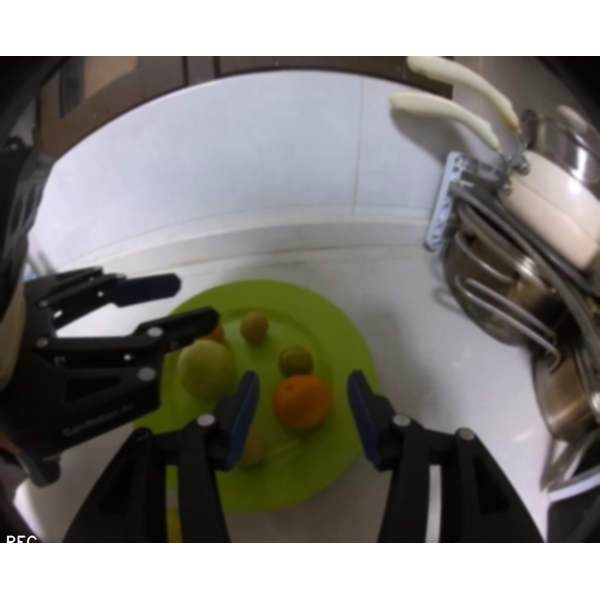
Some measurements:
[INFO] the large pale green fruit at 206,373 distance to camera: 16 cm
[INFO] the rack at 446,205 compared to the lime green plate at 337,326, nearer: the lime green plate
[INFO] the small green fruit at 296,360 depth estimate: 18 cm
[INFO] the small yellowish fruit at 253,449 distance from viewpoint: 14 cm
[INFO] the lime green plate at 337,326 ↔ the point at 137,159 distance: 32 cm
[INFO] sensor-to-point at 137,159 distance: 18 cm
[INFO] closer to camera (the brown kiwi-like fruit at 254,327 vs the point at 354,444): the point at 354,444
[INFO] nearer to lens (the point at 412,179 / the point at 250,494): the point at 250,494
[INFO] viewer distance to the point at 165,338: 10 cm
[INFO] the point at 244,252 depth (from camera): 31 cm
